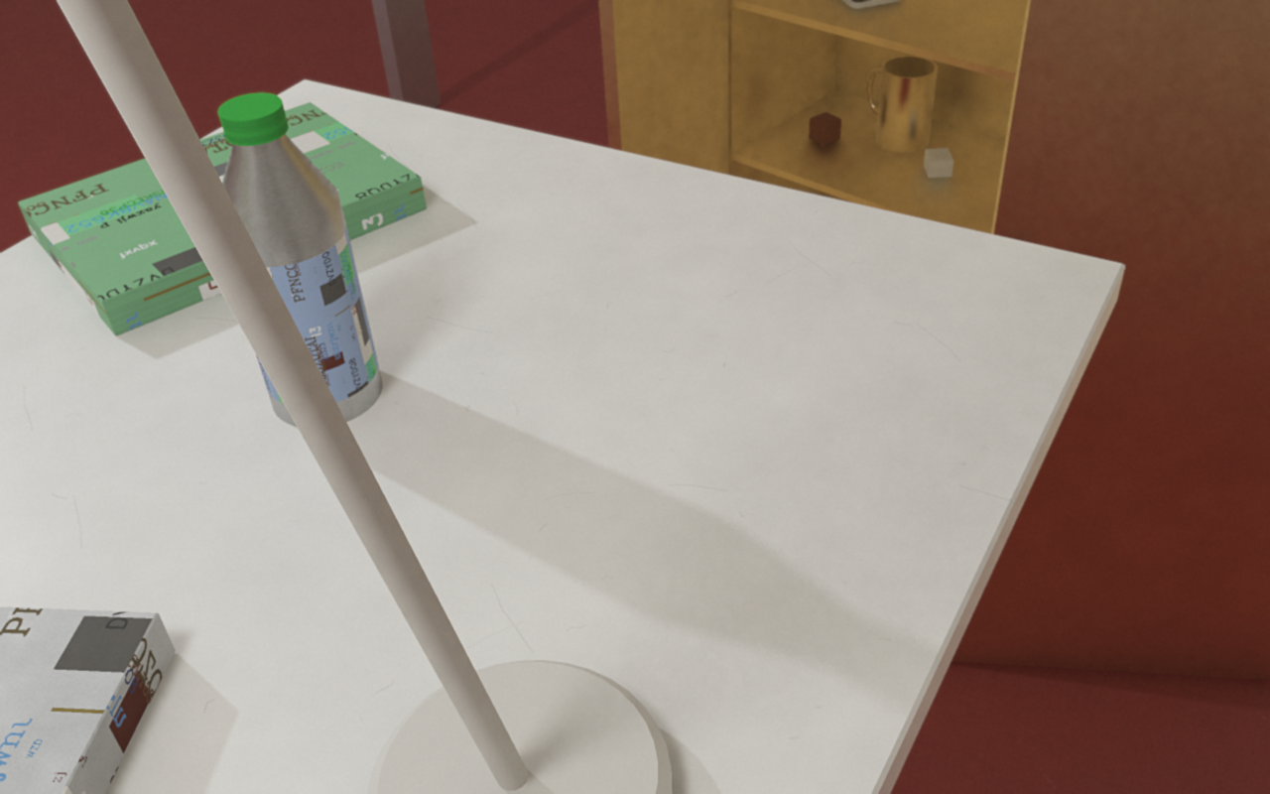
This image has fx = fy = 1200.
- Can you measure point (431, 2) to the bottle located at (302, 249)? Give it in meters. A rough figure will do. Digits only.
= 3.12
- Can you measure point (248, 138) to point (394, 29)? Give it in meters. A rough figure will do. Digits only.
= 2.30
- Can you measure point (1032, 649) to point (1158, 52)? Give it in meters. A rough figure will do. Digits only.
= 0.79
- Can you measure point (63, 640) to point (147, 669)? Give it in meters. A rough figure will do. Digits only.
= 0.04
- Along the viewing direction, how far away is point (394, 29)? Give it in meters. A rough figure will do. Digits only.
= 2.72
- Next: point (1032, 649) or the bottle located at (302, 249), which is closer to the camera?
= bottle located at (302, 249)
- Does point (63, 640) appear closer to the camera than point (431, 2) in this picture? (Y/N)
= Y
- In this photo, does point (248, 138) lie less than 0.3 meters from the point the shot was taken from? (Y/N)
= N
